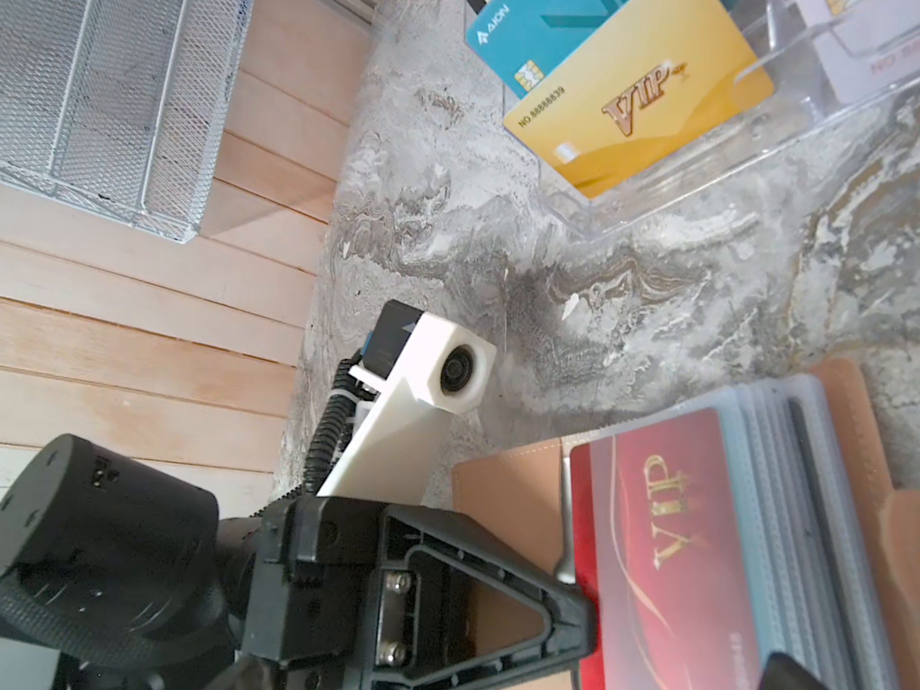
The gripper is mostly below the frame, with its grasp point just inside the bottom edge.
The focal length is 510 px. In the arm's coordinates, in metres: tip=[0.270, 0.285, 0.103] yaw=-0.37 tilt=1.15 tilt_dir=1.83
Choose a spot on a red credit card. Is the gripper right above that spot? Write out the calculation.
Red credit card: pixel (670, 675)
Where the gripper would land: (691, 659)
Gap right in the picture ≈ -0.008 m
Gap up in the picture ≈ -0.004 m
Picture right, in the arm's axes = (cos(yaw), sin(yaw)) = (cos(-0.37), sin(-0.37)) = (0.932, -0.362)
Picture up, in the arm's axes = (-sin(yaw), cos(yaw)) = (0.362, 0.932)
Move = gap right · picture right + gap up · picture up = -0.008 · (0.932, -0.362) + (-0.004) · (0.362, 0.932) = (-0.009, -0.001) m
Goal = tip + move = (0.270, 0.285) + (-0.009, -0.001) = (0.261, 0.284) m
Length of the move = √((-0.009)² + (-0.001)²) = 0.009 m
Lined up (within 0.02 m)? 0.009 < 0.02, so yes
